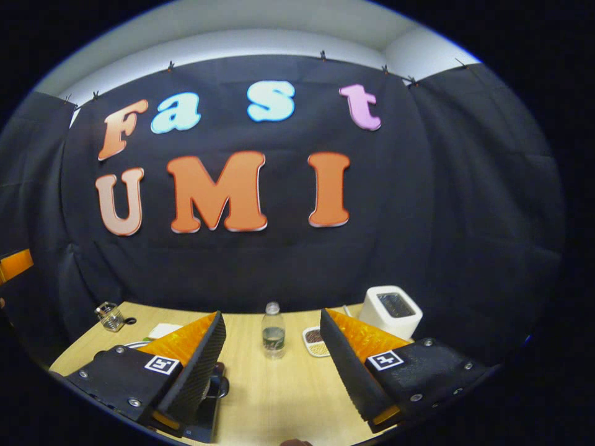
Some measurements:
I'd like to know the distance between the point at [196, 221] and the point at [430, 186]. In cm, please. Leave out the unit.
99.4
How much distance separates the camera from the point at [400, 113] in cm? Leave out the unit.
69.7
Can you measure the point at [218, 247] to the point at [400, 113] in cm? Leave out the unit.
103.1
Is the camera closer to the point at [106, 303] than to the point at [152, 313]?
yes
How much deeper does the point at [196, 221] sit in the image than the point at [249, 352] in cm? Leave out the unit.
19.0
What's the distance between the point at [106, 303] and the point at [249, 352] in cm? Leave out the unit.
53.5
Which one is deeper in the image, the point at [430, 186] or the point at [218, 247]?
point at [430, 186]
